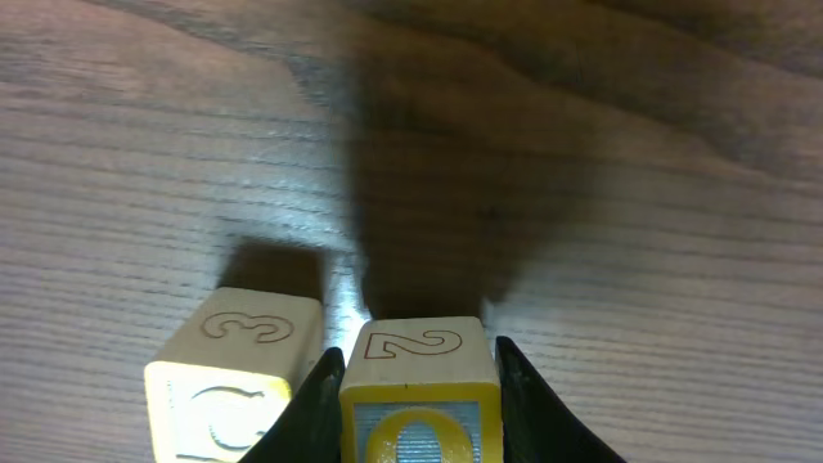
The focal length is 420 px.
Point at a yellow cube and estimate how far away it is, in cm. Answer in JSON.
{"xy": [421, 381], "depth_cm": 7.7}
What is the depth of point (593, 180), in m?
0.096
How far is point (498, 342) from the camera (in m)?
0.101
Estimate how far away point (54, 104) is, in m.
0.095
